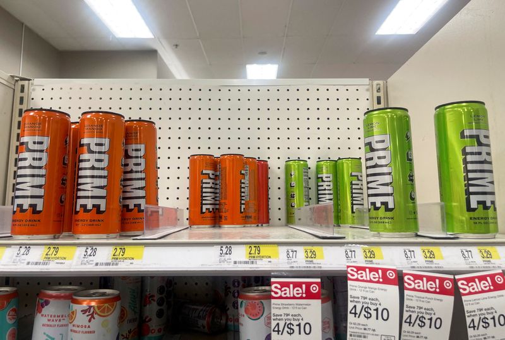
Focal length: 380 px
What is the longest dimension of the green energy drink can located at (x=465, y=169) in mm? 158mm
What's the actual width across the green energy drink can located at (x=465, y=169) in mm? 62mm
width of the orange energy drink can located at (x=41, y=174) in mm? 62mm
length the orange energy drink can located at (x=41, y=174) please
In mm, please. 158mm
